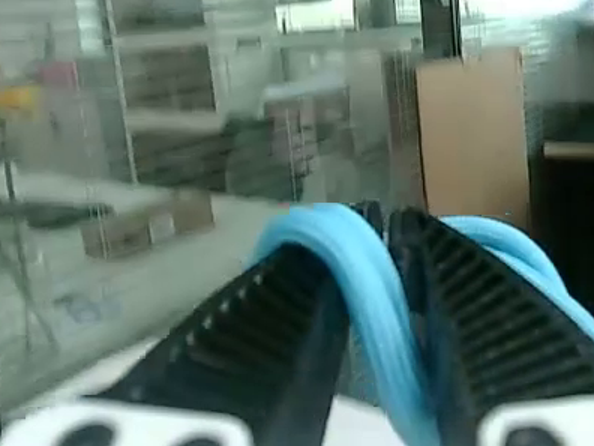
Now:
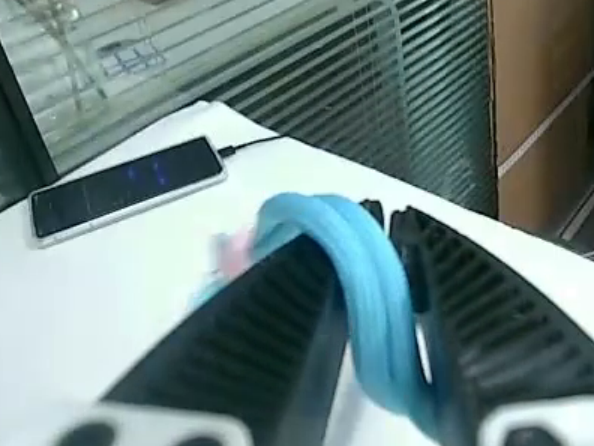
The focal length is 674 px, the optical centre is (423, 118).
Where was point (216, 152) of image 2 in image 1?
hidden
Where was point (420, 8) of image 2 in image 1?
hidden
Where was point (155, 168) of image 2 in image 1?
hidden
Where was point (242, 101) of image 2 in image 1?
hidden
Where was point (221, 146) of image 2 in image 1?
hidden
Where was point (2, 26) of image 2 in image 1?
out of view
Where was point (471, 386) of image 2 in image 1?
on the gripper
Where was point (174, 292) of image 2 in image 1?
out of view
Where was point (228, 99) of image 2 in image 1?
hidden
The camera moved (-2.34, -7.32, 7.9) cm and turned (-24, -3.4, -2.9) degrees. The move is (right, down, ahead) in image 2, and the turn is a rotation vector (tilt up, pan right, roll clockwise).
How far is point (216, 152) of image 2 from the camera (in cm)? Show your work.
In image 1: hidden, so can't triangulate
Estimated depth: about 67.1 cm
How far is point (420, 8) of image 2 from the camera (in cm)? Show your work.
In image 1: hidden, so can't triangulate
Estimated depth: about 107.7 cm
